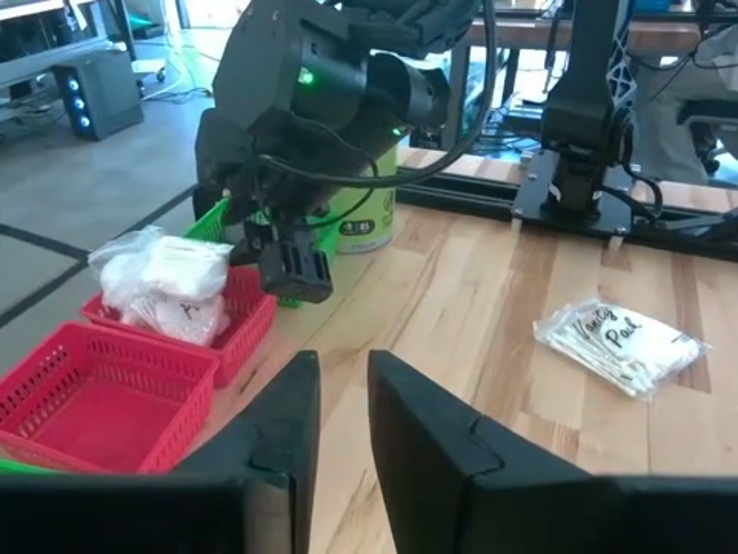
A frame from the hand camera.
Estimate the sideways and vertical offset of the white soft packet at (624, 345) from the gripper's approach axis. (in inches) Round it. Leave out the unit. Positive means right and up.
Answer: [10, -5]
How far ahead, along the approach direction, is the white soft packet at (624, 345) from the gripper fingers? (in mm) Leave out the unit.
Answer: 273
